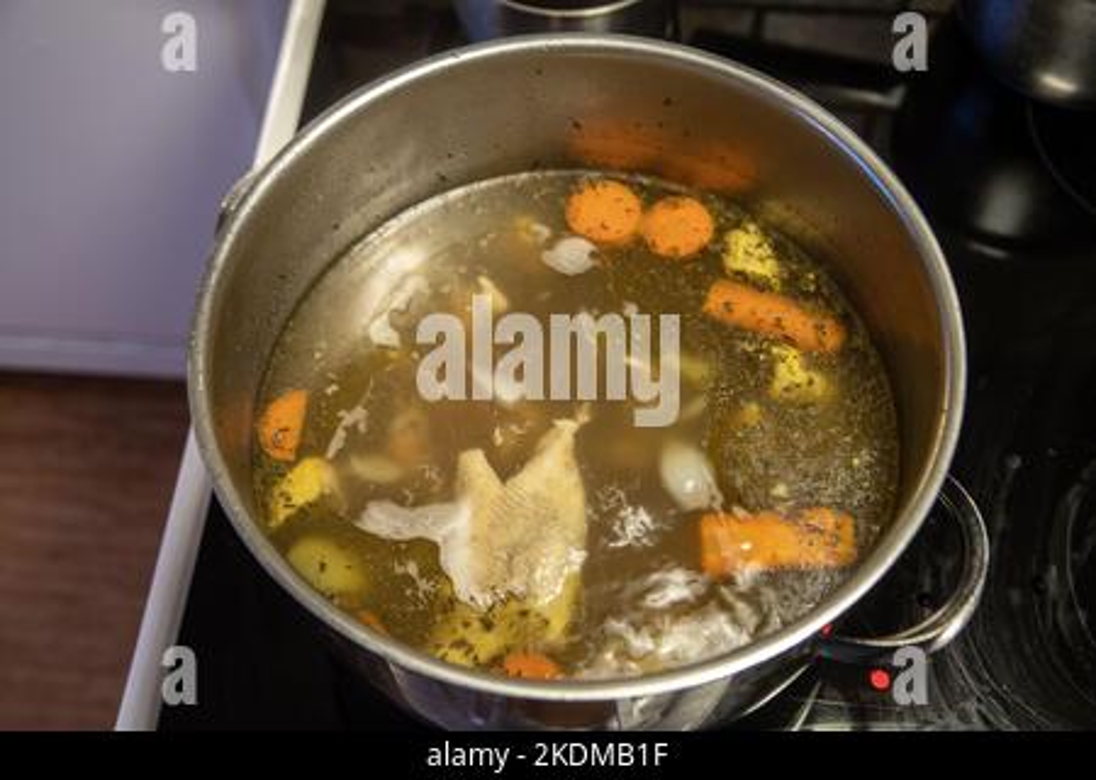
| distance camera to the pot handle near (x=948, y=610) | 66.4 cm |
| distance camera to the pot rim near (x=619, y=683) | 59.2 cm |
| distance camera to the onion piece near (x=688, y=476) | 72.4 cm |
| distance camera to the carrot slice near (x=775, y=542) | 70.9 cm |
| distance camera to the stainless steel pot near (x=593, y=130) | 78.3 cm |
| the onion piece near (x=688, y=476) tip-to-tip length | 2.9 cm |
